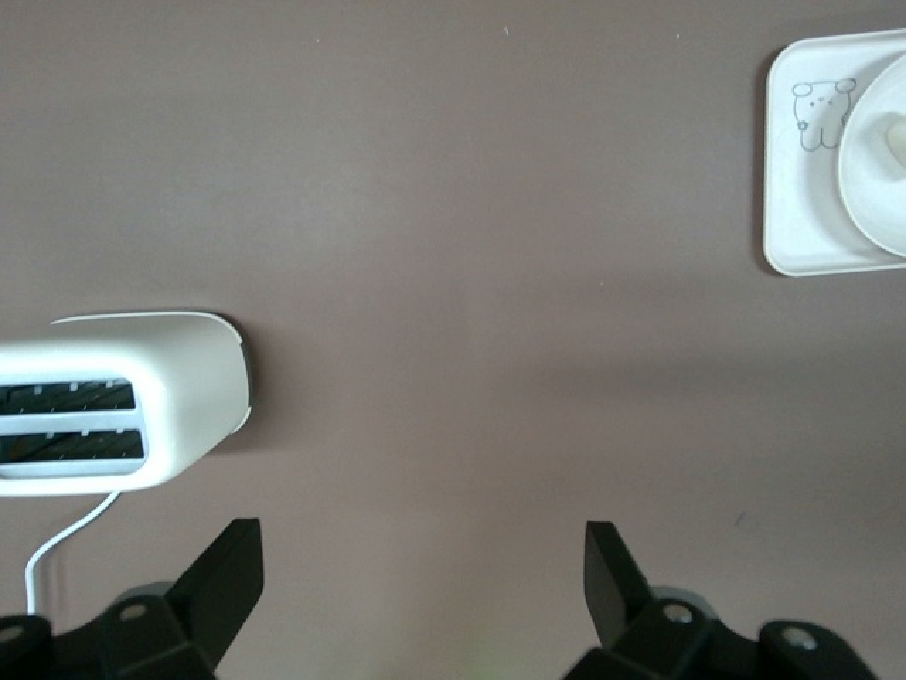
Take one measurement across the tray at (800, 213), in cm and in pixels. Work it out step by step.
Actual span ≈ 22.3 cm
Opposite edges: (834, 37), (834, 272)
Span in the image = 272 - 37 = 235 px
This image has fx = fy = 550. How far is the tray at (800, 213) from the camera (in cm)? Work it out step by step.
Depth = focal length * actual span / span in the image = 550 * 22.3 / 235 = 52.2 cm
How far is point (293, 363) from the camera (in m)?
0.588
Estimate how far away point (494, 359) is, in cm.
58.4
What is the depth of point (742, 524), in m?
0.617
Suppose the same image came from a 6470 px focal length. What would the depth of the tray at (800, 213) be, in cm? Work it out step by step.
Depth = focal length * actual span / span in the image = 6470 * 22.3 / 235 = 614.0 cm
